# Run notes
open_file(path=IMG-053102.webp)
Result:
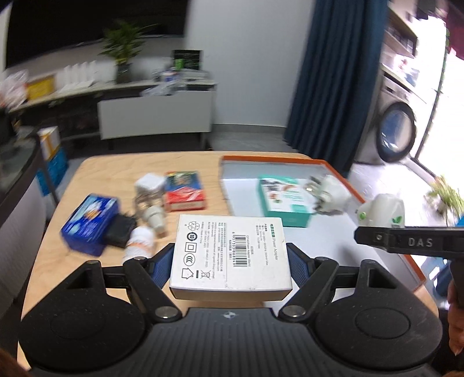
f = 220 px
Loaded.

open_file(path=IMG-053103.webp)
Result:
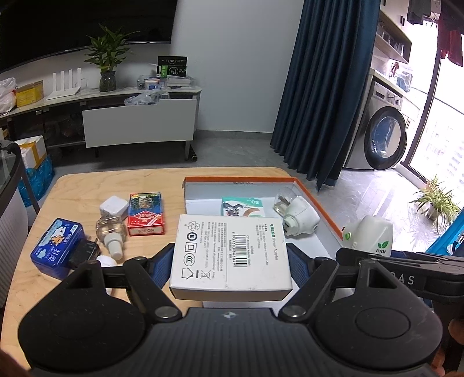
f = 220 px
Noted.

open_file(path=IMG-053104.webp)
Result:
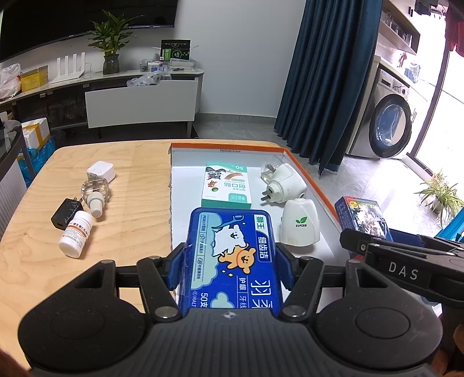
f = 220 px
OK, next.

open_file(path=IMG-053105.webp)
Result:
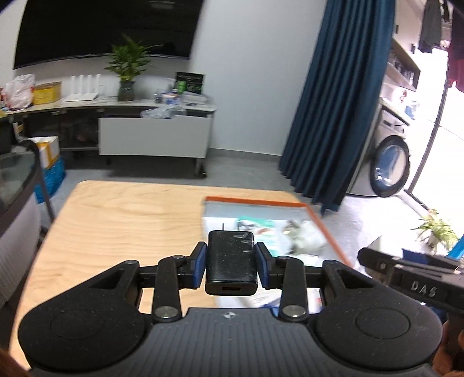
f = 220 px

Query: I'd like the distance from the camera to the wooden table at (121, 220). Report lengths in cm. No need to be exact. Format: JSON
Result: {"answer_cm": 37}
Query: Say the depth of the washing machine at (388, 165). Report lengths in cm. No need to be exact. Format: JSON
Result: {"answer_cm": 146}
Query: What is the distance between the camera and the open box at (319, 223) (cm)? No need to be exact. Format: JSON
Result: {"answer_cm": 42}
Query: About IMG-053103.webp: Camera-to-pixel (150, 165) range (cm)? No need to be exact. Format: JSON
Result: {"answer_cm": 123}
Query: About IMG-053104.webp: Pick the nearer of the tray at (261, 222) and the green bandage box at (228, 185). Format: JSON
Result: {"answer": "tray"}
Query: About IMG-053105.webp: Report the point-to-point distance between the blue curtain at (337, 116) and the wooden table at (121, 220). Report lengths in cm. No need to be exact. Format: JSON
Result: {"answer_cm": 130}
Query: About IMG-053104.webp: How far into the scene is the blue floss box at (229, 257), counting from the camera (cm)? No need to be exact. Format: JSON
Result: {"answer_cm": 12}
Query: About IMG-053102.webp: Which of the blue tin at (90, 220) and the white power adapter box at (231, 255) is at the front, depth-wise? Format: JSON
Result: {"answer": "white power adapter box"}
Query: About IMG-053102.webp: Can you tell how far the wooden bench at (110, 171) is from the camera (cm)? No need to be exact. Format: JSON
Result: {"answer_cm": 39}
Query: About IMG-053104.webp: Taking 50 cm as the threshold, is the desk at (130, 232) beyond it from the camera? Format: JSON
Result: {"answer": false}
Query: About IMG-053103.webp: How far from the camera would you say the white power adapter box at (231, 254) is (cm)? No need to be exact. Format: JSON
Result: {"answer_cm": 13}
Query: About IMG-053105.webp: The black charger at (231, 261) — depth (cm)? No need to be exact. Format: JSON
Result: {"answer_cm": 13}
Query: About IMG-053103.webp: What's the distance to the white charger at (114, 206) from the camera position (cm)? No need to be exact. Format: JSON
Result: {"answer_cm": 31}
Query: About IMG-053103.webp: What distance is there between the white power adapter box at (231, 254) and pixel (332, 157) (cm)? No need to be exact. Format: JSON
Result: {"answer_cm": 119}
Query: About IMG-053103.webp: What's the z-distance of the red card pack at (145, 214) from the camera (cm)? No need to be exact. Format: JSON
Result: {"answer_cm": 33}
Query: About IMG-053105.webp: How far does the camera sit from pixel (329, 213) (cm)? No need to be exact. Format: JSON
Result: {"answer_cm": 136}
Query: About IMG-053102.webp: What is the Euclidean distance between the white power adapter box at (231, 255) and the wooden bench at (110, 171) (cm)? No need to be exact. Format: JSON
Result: {"answer_cm": 37}
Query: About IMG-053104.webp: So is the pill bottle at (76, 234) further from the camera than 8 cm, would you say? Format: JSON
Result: {"answer": true}
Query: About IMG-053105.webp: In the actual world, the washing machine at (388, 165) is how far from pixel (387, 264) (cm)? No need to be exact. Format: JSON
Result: {"answer_cm": 183}
